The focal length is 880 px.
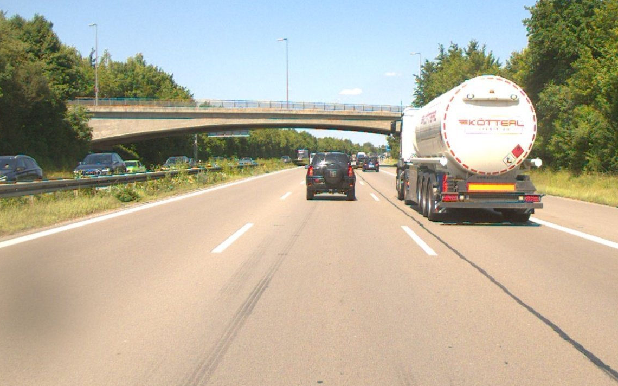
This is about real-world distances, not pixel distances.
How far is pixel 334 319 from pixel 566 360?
7.96 ft

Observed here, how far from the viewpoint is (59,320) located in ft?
27.1

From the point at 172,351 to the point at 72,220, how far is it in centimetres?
1412

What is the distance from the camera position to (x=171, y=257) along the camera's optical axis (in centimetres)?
1323

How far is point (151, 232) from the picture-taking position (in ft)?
57.4

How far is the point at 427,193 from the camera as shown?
74.5 feet

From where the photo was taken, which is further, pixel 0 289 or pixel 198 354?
pixel 0 289

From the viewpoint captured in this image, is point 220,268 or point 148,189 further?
point 148,189

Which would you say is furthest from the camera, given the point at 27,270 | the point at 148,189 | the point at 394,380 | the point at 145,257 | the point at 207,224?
the point at 148,189

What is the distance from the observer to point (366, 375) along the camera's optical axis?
6.28m

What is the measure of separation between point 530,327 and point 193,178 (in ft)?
124

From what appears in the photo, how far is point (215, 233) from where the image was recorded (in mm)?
17089

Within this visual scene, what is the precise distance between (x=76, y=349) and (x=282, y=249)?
7533mm

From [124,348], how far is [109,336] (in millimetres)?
430

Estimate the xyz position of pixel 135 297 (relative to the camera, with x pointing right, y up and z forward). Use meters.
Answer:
(-1.87, -1.07, 9.61)

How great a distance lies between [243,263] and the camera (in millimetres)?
12621

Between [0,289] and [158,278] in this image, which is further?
[158,278]

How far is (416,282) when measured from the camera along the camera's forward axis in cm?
1090

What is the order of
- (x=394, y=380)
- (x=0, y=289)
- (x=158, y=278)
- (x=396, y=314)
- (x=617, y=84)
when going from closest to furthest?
(x=394, y=380) < (x=396, y=314) < (x=0, y=289) < (x=158, y=278) < (x=617, y=84)

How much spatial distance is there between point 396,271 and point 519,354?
4902mm

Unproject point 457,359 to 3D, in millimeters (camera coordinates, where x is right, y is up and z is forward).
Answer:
(1125, -1201, 6634)

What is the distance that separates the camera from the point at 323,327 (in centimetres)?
792

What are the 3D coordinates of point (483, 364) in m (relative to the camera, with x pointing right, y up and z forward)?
(1.29, -1.20, 6.45)
